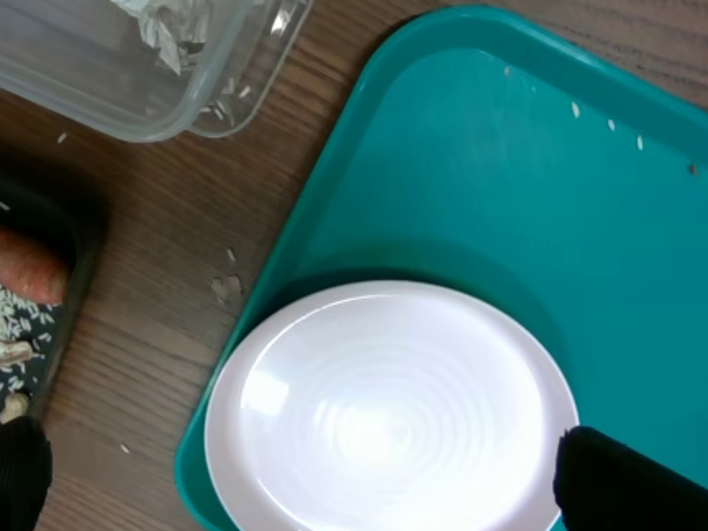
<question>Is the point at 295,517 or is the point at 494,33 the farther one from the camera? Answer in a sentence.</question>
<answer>The point at 295,517 is further away.</answer>
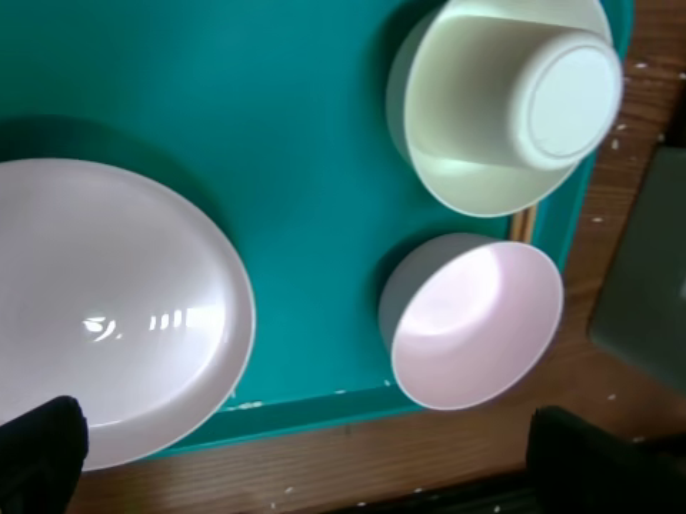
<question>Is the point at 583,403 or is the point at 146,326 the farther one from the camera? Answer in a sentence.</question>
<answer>The point at 583,403 is further away.</answer>
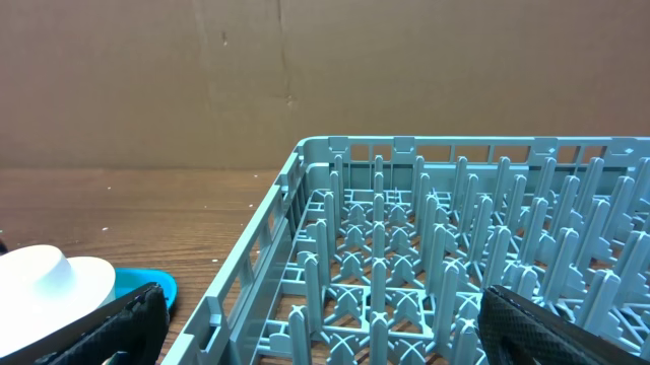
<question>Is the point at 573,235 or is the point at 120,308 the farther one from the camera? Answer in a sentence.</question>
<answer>The point at 573,235 is further away.</answer>
